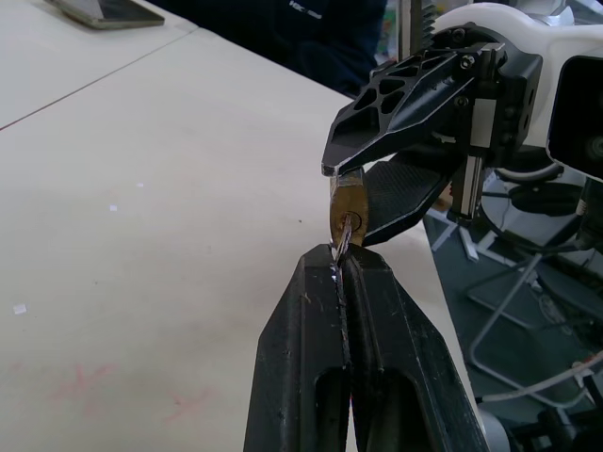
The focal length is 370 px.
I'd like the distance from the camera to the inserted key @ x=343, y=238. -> The camera is 0.095 m from the inserted key @ x=343, y=238.
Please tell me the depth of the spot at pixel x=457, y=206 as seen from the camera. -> That's 0.174 m.
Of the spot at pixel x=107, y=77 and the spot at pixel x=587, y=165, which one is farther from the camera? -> The spot at pixel x=107, y=77, it's more distant.
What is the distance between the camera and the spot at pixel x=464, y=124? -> 0.148 m from the camera.
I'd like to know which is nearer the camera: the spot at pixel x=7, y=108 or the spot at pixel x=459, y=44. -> Closer: the spot at pixel x=459, y=44
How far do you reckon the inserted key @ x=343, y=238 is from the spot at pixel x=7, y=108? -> Just about 0.306 m.
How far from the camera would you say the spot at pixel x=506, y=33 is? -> Around 0.149 m.
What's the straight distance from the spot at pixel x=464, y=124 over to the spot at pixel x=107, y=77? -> roughly 0.369 m
